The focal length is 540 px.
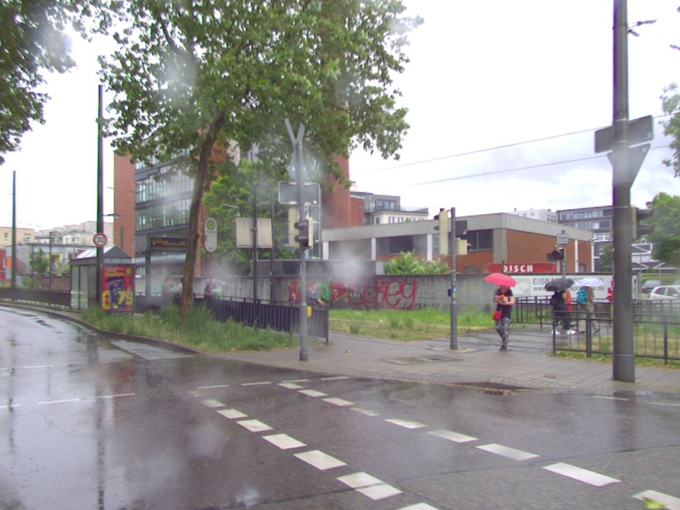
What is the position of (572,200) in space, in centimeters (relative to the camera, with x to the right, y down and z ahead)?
(808, -183, 1922)

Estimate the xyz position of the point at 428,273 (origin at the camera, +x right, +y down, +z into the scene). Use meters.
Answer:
(4.19, 0.86, 26.07)

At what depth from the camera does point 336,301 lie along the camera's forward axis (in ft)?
90.3

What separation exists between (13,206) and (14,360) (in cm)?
3534

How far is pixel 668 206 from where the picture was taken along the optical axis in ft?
156

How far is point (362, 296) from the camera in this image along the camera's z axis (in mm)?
26791

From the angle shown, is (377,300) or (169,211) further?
(169,211)

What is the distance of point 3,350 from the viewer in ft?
44.2

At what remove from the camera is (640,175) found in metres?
9.22

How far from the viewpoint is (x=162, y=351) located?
1319cm

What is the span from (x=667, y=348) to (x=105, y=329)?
1678 cm

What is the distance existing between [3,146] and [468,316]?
62.1 feet

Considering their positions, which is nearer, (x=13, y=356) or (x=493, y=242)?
(x=13, y=356)

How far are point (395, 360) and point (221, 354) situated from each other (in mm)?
3944

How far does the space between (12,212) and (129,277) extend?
88.7ft

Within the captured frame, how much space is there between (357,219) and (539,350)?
59633 millimetres

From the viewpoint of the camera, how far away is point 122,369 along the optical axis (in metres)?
20.6

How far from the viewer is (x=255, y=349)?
502 inches

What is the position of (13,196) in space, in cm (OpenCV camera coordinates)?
(-2565, -447, 4125)

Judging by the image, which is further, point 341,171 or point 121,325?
point 121,325

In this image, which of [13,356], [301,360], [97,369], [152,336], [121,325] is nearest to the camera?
[301,360]

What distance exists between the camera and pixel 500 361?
11.5m

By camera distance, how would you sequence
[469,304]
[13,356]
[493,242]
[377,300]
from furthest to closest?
1. [493,242]
2. [377,300]
3. [469,304]
4. [13,356]
